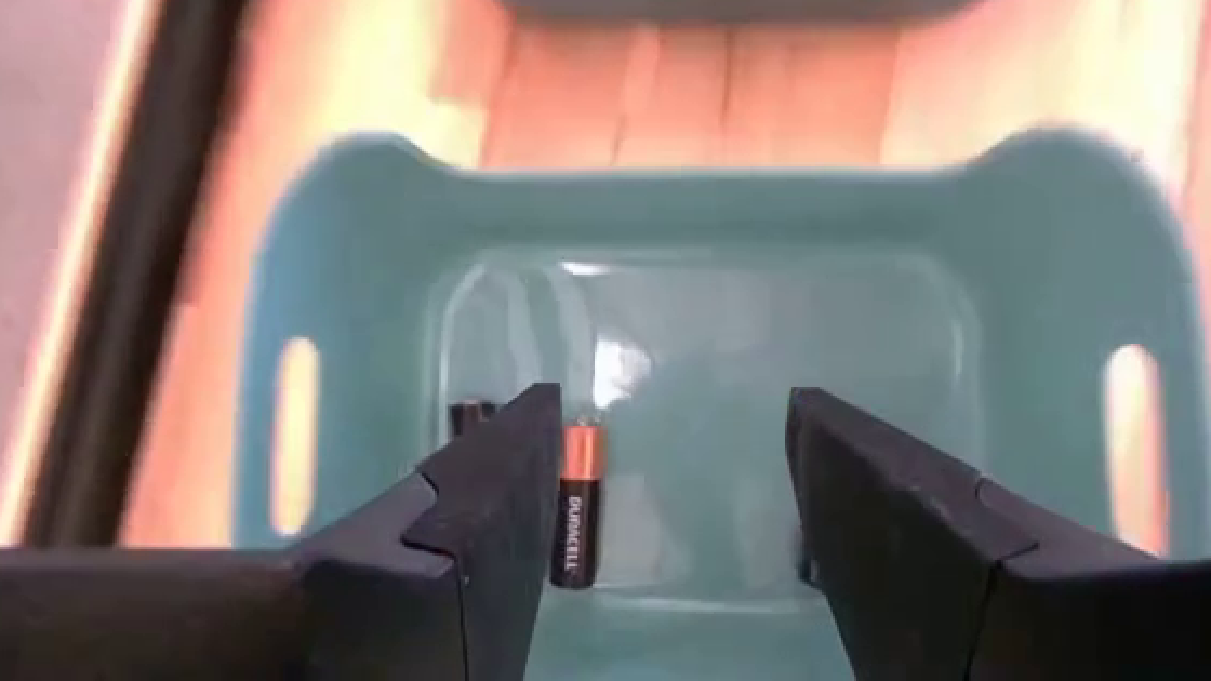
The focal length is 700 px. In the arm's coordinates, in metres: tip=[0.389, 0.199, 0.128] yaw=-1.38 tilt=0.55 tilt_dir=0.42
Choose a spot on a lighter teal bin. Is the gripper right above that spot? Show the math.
Lighter teal bin: at (937, 292)
Spot straight below the gripper: (703, 427)
Error right in the image ≈ 0.074 m
Error up in the image ≈ 0.042 m
Image right, in the arm's axes = (cos(yaw), sin(yaw)) = (cos(-1.38), sin(-1.38)) = (0.190, -0.982)
Image up, in the arm's axes = (-sin(yaw), cos(yaw)) = (0.982, 0.190)
Move = error right × image right + error up × image up = 0.074 × (0.190, -0.982) + 0.042 × (0.982, 0.190) = (0.055, -0.065) m
New position = tip + move = (0.389, 0.199) + (0.055, -0.065) = (0.444, 0.134) m
Distance to move = √(0.055² + (-0.065)²) = 0.085 m
Lined up (within 0.02 m)? 0.085 ≥ 0.02, so no
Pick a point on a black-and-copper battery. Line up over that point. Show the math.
Black-and-copper battery: at (584, 435)
Spot straight below the gripper: (703, 427)
Error right in the image ≈ -0.036 m
Error up in the image ≈ -0.002 m
Image right, in the arm's axes = (cos(yaw), sin(yaw)) = (cos(-1.38), sin(-1.38)) = (0.190, -0.982)
Image up, in the arm's axes = (-sin(yaw), cos(yaw)) = (0.982, 0.190)
Move = error right × image right + error up × image up = -0.036 × (0.190, -0.982) + (-0.002) × (0.982, 0.190) = (-0.009, 0.035) m
New position = tip + move = (0.389, 0.199) + (-0.009, 0.035) = (0.380, 0.234) m
Distance to move = √((-0.009)² + 0.035²) = 0.036 m
Lined up already (within 0.02 m)? 0.036 ≥ 0.02, so no
